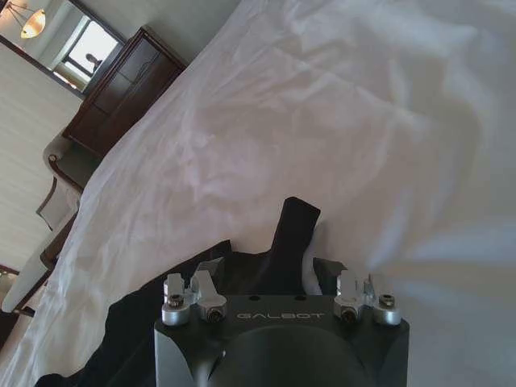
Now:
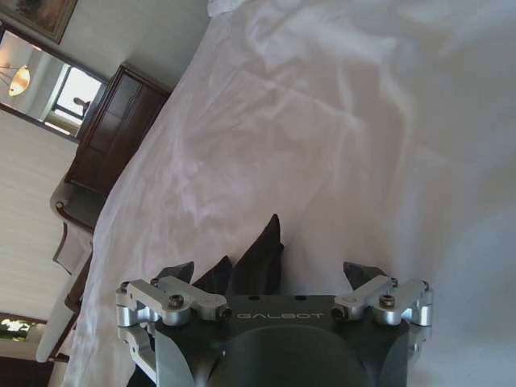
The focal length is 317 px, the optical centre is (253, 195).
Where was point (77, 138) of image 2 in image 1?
[83, 94]
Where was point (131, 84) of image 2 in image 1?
[148, 49]
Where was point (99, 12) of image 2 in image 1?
out of view
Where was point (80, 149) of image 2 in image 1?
[84, 106]
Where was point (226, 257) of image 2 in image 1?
[227, 242]
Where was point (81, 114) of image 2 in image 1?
[91, 71]
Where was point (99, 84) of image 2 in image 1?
[115, 43]
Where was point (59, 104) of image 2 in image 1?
[70, 56]
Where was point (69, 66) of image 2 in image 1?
[89, 19]
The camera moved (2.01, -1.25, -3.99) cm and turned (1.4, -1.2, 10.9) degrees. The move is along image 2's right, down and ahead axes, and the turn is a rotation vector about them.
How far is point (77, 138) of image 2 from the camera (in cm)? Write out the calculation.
In image 1: (83, 94)
Lens distortion: small
Corrected for the turn = (83, 94) rotated by (-1.4, 1.2, -10.9) degrees = (77, 136)
Disparity in y = 136 - 138 = -2 px, too small to triangulate
Estimated depth ≈ 303.0 cm
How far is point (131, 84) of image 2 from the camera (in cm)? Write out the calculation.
In image 1: (148, 49)
Lens distortion: small
Corrected for the turn = (148, 49) rotated by (-1.4, 1.2, -10.9) degrees = (132, 81)
Disparity in y = 81 - 84 = -3 px, too small to triangulate
Estimated depth ≈ 260.2 cm
